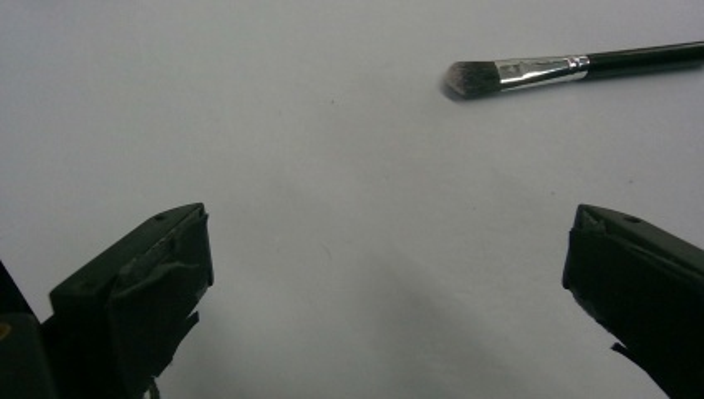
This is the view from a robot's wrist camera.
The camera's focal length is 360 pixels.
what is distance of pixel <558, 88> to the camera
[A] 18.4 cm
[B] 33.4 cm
A
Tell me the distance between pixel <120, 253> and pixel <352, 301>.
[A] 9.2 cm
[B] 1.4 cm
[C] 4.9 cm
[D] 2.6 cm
A
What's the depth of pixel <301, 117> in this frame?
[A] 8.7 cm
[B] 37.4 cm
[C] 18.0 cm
C
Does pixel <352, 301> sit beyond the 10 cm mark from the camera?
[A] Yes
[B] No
A
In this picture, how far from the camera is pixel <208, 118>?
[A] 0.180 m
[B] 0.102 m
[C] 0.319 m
A
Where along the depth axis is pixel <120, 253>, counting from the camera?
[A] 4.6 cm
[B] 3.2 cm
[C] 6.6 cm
C
